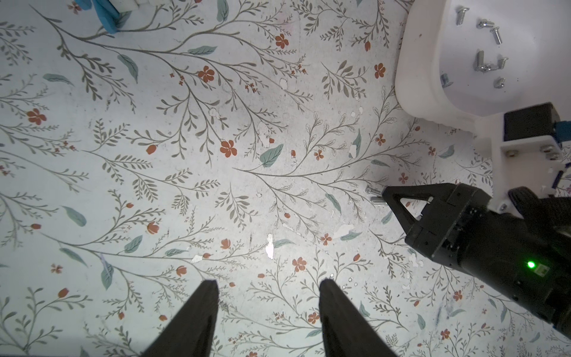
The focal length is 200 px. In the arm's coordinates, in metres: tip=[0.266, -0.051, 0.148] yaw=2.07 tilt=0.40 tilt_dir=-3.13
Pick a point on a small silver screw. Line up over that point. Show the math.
Small silver screw: at (500, 82)
Spot straight below the gripper: (248, 208)
Offset right in the picture ≈ 0.344 m
Offset up in the picture ≈ 0.148 m
Picture right, in the arm's axes = (cos(yaw), sin(yaw)) = (cos(2.07), sin(2.07)) = (-0.479, 0.878)
Picture up, in the arm's axes = (-sin(yaw), cos(yaw)) = (-0.878, -0.479)
Move = offset right × picture right + offset up × picture up = 0.344 × (-0.479, 0.878) + 0.148 × (-0.878, -0.479) = (-0.295, 0.231) m
New position = tip + move = (0.266, -0.051) + (-0.295, 0.231) = (-0.029, 0.180) m
Distance to move = √((-0.295)² + 0.231²) = 0.375 m
Already lined up (within 0.02 m)? 0.375 ≥ 0.02, so no
